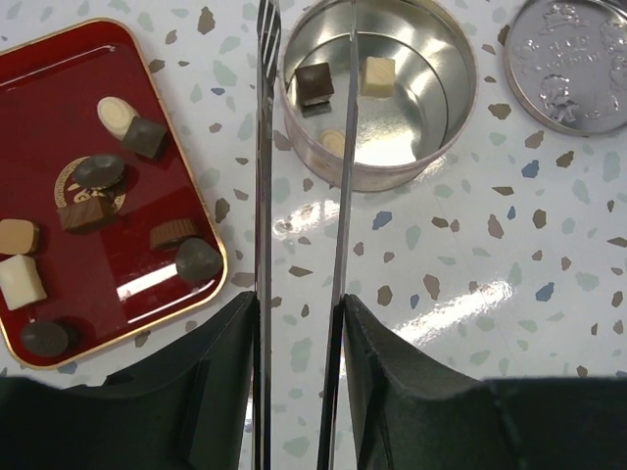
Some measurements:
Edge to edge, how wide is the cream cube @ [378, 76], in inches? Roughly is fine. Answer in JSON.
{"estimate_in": 1}

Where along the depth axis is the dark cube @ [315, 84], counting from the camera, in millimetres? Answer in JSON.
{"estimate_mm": 292}

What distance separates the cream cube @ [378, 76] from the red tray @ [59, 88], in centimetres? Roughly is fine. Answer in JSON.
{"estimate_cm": 26}

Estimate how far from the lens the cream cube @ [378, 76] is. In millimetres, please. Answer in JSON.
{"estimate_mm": 298}

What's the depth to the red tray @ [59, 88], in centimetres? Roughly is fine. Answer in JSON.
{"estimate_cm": 31}

